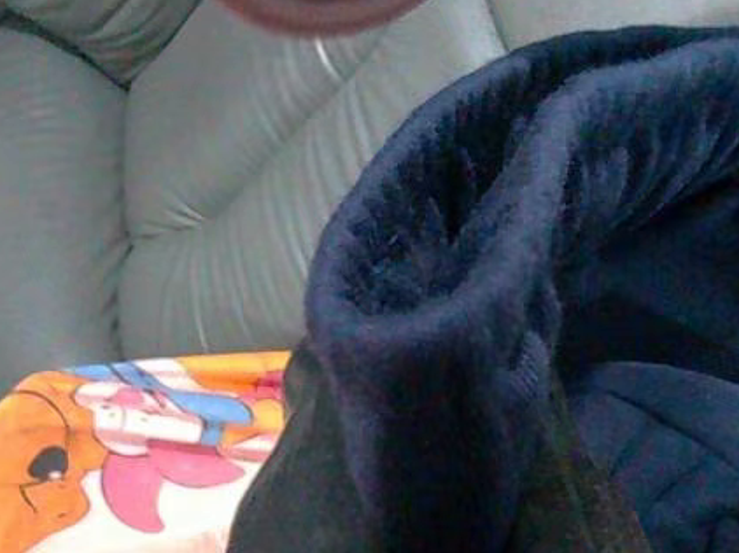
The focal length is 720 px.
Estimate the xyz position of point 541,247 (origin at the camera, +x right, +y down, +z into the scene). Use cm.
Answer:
(1.5, -0.3, 6.4)

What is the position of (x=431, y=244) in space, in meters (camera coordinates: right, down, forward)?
(0.006, -0.003, 0.070)

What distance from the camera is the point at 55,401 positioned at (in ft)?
1.638

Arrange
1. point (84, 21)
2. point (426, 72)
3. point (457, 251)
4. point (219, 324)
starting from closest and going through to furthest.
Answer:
point (457, 251), point (426, 72), point (219, 324), point (84, 21)

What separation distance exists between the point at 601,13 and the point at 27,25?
77.0 cm

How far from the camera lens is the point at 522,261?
2.45 inches

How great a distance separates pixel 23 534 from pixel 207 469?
138mm

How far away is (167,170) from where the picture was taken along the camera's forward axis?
0.836 m

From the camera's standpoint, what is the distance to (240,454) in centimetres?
56.8

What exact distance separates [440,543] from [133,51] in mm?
946

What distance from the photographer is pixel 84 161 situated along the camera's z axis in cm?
88.8

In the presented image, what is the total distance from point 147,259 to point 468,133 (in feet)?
2.608

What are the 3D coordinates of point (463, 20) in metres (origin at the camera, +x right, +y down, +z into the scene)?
(0.069, -0.189, 0.533)

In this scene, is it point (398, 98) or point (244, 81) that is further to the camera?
point (244, 81)

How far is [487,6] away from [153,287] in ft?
1.559

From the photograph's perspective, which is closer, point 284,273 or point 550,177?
point 550,177

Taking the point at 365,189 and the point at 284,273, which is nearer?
the point at 365,189

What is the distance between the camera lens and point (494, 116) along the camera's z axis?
0.077m

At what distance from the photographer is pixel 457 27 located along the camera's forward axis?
0.536 meters

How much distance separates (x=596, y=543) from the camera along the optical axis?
0.187 ft

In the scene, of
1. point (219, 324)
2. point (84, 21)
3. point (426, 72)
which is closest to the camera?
point (426, 72)

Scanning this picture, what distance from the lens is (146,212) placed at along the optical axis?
0.857 meters

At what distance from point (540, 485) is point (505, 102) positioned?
4.1cm
